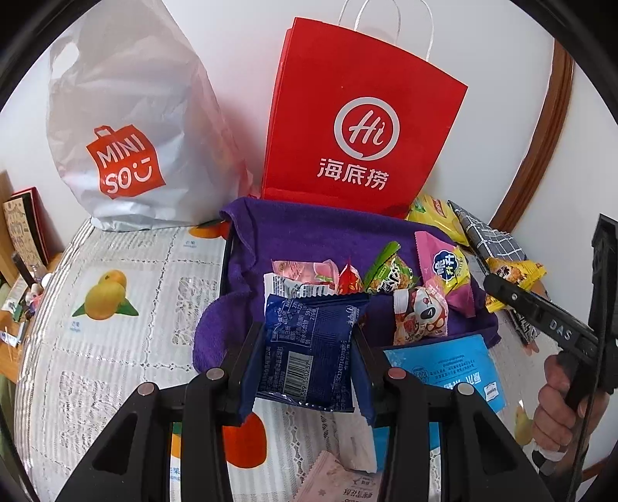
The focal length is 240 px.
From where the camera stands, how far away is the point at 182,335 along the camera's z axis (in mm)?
186

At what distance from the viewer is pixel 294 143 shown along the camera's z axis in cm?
25.2

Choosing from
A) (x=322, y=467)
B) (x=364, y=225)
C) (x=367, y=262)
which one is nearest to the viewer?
(x=322, y=467)

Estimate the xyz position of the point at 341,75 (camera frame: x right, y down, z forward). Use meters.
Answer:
(0.039, -0.207, 0.191)

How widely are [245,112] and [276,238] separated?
0.212 meters

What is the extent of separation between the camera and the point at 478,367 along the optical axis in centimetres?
15.5

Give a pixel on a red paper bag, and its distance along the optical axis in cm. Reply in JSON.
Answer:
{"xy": [359, 123], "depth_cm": 23.7}

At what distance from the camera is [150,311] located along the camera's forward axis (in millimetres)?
193

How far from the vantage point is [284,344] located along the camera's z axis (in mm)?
104

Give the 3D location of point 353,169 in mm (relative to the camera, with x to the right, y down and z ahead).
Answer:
(62, -126, 283)

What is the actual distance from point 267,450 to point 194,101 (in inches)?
12.42

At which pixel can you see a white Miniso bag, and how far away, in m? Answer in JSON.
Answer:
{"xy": [124, 128], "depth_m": 0.147}

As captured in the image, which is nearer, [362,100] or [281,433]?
[281,433]

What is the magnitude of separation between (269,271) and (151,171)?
173 millimetres

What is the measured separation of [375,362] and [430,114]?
0.981 ft

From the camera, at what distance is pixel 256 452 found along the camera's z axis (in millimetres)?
136

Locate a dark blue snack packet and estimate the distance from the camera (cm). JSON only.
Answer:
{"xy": [309, 347], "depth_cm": 10.2}

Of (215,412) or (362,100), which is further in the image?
(362,100)

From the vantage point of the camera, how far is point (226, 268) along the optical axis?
211 millimetres

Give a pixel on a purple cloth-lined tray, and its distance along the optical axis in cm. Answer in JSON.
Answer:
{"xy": [309, 228], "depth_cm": 31.8}

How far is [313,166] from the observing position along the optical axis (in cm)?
27.7
